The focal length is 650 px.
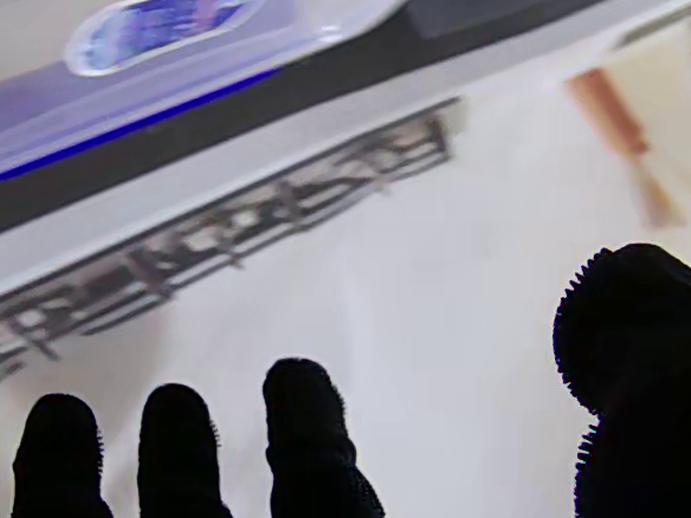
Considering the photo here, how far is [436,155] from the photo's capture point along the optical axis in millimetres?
492

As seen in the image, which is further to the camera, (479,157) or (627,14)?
(627,14)

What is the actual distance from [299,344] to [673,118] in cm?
44.8

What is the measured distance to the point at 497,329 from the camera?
0.48 meters

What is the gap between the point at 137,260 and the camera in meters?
0.37

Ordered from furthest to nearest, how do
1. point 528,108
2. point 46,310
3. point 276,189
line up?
point 528,108
point 276,189
point 46,310

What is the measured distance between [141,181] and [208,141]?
0.178ft

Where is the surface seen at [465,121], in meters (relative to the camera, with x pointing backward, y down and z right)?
(-0.518, -0.105, 0.087)

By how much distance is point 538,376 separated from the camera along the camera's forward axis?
19.11 inches

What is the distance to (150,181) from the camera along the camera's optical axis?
38.1 cm

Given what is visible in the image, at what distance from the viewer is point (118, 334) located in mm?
356

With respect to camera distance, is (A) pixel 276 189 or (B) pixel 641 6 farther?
(B) pixel 641 6

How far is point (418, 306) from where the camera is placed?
1.474ft

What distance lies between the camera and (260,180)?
1.373 feet

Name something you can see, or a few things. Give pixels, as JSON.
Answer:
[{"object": "box lid", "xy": [31, 10]}]

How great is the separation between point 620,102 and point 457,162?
0.696ft

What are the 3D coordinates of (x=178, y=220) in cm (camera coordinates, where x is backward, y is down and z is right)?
(-38.4, -2.4, -10.3)

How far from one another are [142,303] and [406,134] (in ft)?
0.75
